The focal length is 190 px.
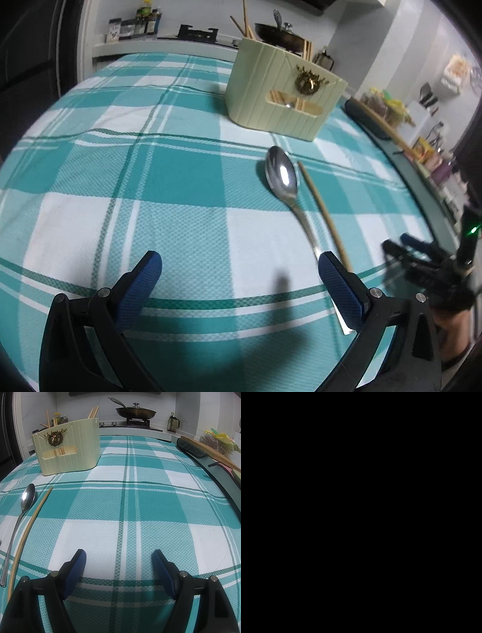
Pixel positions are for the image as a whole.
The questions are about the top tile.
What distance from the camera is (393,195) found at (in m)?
0.295

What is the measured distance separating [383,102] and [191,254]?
104.5 centimetres

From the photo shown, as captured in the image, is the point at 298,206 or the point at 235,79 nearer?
the point at 298,206

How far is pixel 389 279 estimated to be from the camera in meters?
0.157

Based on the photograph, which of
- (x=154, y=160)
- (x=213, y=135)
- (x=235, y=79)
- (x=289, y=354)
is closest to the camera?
(x=289, y=354)

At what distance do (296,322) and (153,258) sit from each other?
107 millimetres

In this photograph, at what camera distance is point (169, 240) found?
0.406ft

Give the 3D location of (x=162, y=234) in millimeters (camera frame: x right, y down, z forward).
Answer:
(-56, 25, 125)

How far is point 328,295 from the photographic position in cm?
12.9

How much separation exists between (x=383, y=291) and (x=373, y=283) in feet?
0.075

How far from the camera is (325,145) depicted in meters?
0.307

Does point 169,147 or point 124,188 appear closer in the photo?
point 124,188

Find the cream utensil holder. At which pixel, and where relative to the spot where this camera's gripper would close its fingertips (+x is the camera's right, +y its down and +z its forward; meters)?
(279, 96), offset (0.054, -0.172, 0.087)

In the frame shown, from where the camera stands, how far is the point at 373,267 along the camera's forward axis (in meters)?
0.162

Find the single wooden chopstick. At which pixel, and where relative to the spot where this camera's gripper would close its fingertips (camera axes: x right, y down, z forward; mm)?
(323, 211), offset (92, -22, 56)

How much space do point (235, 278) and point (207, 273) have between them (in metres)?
0.020

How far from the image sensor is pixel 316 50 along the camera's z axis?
0.905 m

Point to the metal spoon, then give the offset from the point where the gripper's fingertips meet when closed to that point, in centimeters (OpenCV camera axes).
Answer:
[284,183], offset (4.5, -5.1, 4.8)

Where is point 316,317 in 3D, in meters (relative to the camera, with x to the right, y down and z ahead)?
(0.060, 0.092, 0.114)

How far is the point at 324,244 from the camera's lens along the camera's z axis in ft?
0.527
